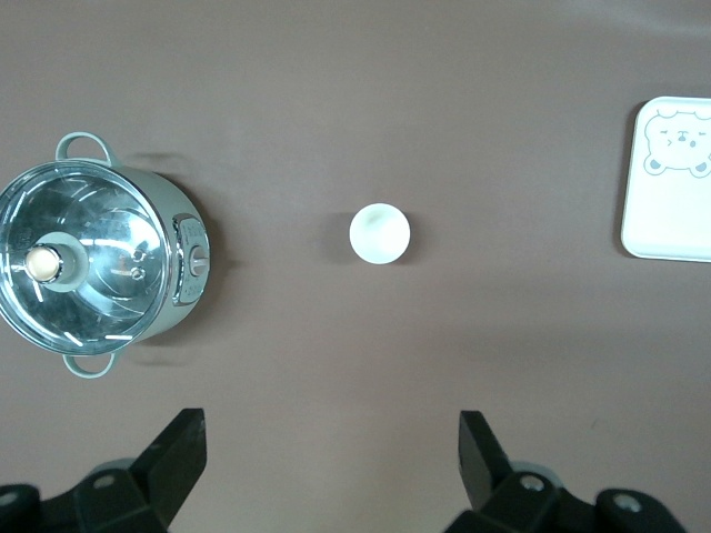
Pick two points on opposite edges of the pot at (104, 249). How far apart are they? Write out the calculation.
Physical span ≈ 26.7 cm
Edges: (16, 331), (166, 181)
Span in pixels = √((166 - 16)² + (331 - 181)²) = 212 px
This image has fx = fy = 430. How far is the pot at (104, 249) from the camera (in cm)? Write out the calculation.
Distance = focal length · physical span / span in pixels = 430 · 26.7 / 212 = 54.2 cm
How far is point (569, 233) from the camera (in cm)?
61.7
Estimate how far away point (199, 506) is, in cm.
69.7
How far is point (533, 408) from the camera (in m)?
0.646
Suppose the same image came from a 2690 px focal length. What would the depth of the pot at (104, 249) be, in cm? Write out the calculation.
Distance = focal length · physical span / span in pixels = 2690 · 26.7 / 212 = 338.8 cm
